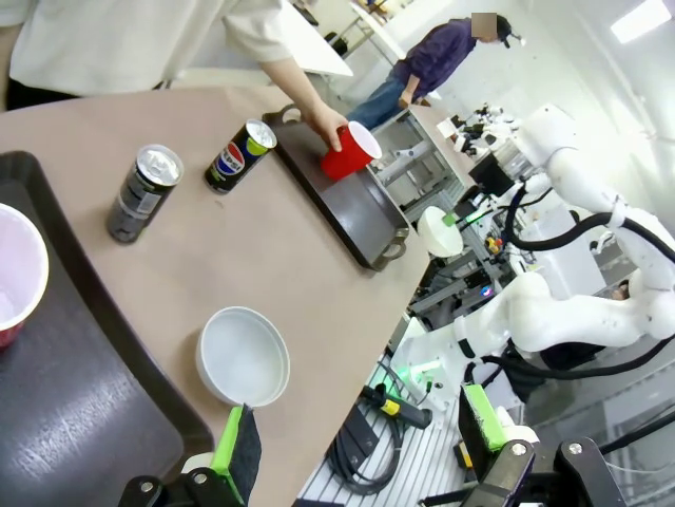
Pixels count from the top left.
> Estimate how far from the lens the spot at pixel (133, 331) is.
0.32 m.
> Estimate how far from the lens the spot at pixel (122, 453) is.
0.28 m.
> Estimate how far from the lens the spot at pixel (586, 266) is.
2.49 m.
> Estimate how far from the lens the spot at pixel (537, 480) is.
0.09 m.
